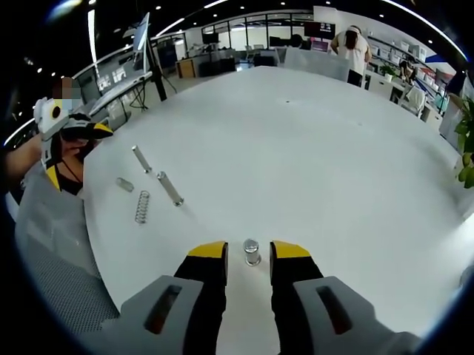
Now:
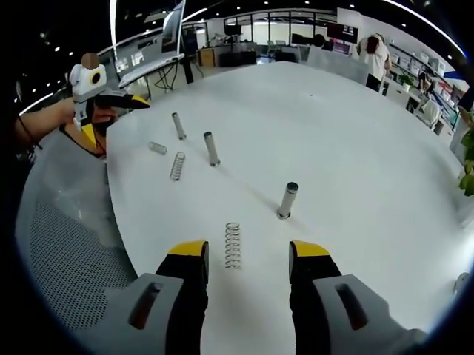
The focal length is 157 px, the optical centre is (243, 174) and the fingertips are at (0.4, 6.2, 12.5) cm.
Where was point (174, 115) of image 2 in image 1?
[135, 150]
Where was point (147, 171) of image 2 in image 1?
[117, 211]
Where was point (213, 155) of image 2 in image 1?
[174, 195]
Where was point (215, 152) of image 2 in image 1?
[175, 192]
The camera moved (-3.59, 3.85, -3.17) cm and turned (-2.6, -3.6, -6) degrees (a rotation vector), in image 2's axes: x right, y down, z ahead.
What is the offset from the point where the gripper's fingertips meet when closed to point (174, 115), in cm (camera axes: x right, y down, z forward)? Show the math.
Same point in image 1: (135, 150)
Lens distortion: too large to triangulate
Depth by eye ≈ 26.1 cm
Right of the camera ≈ -13.1 cm
Down from the camera ≈ -11.0 cm
From the fingertips = (right, down, depth) - fingertips = (-13.1, -11.0, 26.1) - (0.4, 6.2, 12.5) = (-13.5, -17.2, 13.6) cm
Is that point where the fingertips would close? no
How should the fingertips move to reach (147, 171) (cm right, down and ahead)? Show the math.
Same point in image 1: (117, 211)
Lens distortion: too large to triangulate
Depth by eye ≈ 24.7 cm
Right of the camera ≈ -17.4 cm
Down from the camera ≈ -0.5 cm
From the fingertips = (right, down, depth) - fingertips = (-17.4, -0.5, 24.7) - (0.4, 6.2, 12.5) = (-17.8, -6.7, 12.2) cm
Is that point where the fingertips would close? no
